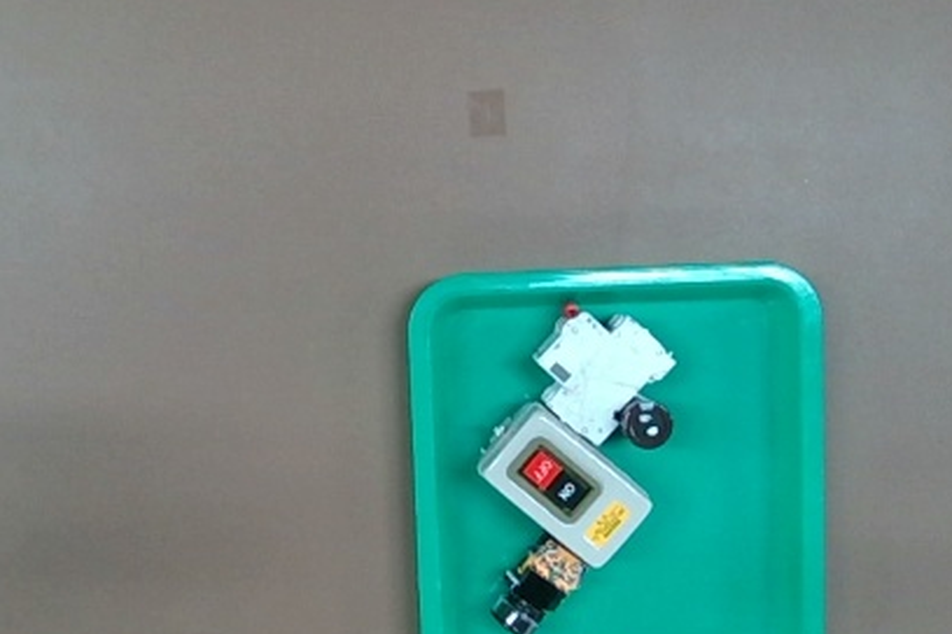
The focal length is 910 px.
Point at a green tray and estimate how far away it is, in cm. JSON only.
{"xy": [708, 602], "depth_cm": 61.1}
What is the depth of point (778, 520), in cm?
60.3
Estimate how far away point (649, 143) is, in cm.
58.9
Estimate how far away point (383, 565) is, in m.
0.614
